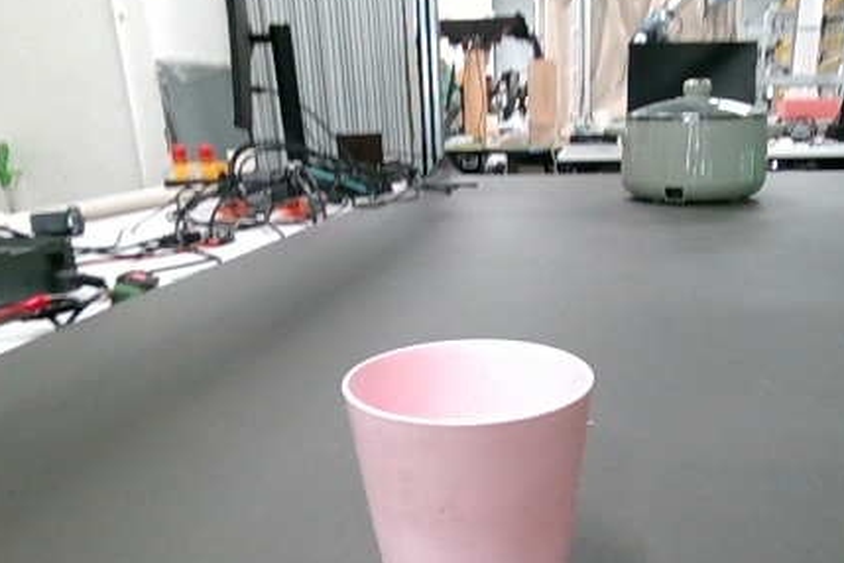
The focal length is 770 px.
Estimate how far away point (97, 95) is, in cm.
256.8
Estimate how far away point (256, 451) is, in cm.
38.4
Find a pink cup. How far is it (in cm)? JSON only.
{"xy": [469, 491], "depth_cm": 20.7}
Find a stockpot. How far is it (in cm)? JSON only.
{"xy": [695, 146], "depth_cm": 122.3}
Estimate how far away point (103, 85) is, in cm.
255.5
